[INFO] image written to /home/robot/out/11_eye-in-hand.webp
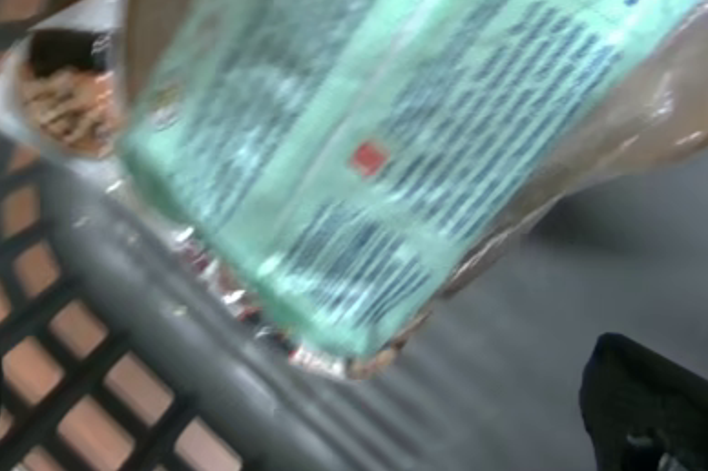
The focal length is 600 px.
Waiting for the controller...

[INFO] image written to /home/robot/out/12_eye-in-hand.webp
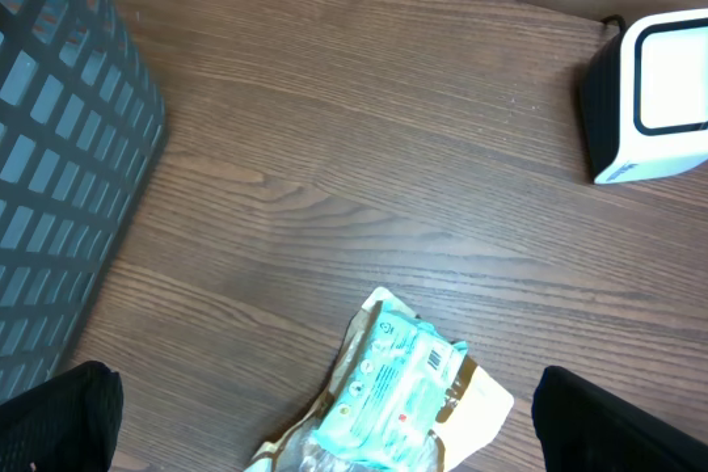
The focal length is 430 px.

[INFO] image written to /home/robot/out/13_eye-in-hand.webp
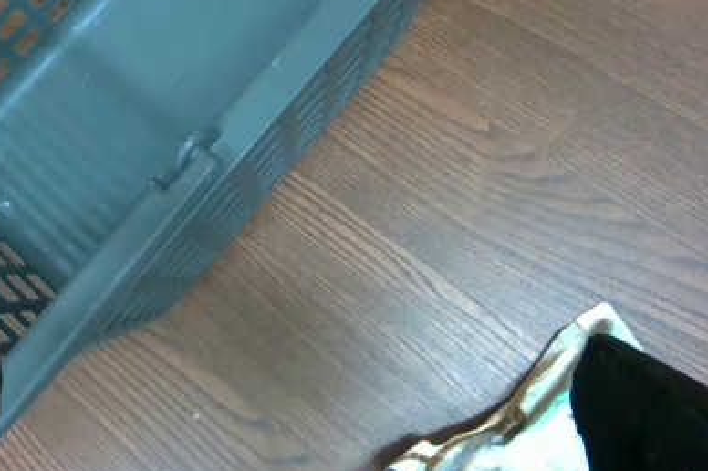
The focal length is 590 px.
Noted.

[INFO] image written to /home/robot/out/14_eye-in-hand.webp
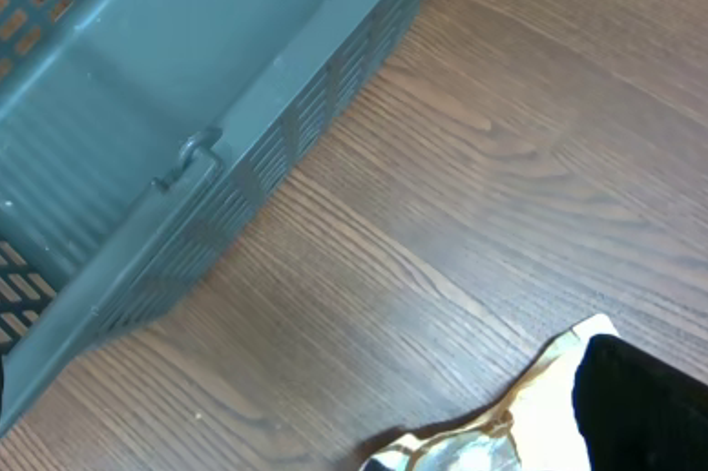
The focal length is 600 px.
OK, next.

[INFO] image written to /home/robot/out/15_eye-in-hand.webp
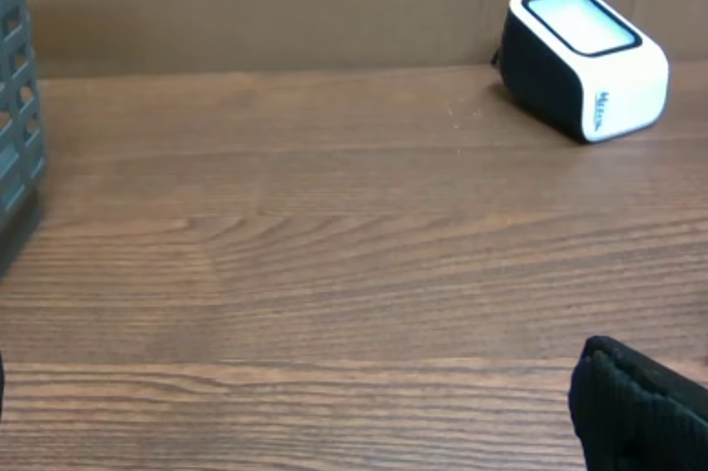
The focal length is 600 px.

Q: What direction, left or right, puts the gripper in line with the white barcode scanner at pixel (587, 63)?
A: right
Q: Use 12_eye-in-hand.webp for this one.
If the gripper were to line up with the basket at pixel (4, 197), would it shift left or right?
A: left
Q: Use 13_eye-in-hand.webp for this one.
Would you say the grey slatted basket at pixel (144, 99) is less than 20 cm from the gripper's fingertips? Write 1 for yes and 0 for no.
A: 0
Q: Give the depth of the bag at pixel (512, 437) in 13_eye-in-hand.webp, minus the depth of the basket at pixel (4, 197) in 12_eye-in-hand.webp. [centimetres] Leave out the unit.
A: 14.9
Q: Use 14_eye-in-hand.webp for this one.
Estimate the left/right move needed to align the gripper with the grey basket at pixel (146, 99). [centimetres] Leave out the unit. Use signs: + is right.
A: -10.7
